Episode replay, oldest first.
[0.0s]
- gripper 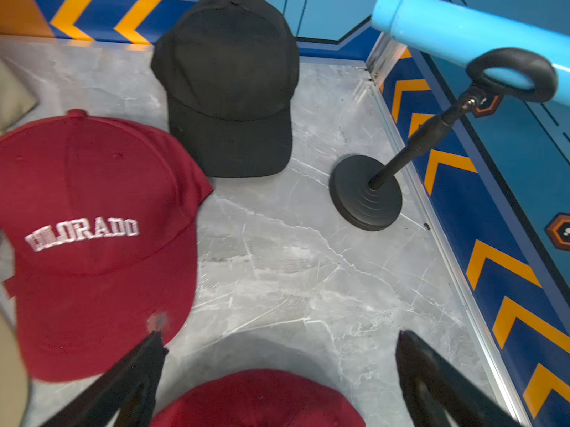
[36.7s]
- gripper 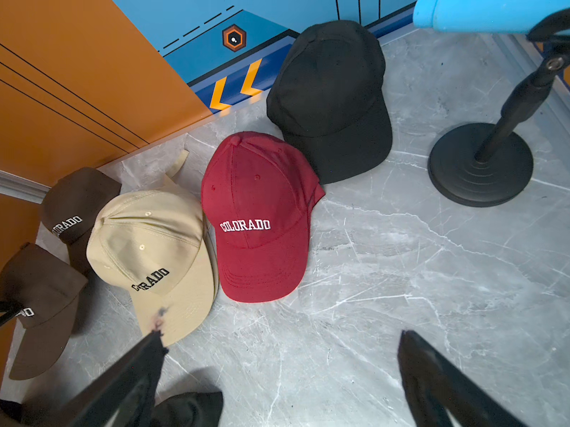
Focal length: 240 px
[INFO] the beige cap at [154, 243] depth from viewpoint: 383 mm.
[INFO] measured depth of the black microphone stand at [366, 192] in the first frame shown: 350 mm.
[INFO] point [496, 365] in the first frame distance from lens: 334 mm.
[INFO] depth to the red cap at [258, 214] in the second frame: 337 mm.
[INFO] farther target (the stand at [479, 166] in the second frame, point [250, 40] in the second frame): Point [250, 40] in the second frame.
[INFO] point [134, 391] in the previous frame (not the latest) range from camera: 79 mm.
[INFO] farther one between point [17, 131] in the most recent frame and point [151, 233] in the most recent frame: Point [17, 131] in the most recent frame.
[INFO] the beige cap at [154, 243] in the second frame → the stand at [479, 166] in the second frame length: 485 mm.
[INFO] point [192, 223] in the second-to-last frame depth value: 283 mm.
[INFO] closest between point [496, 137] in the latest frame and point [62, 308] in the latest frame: Point [496, 137] in the latest frame.
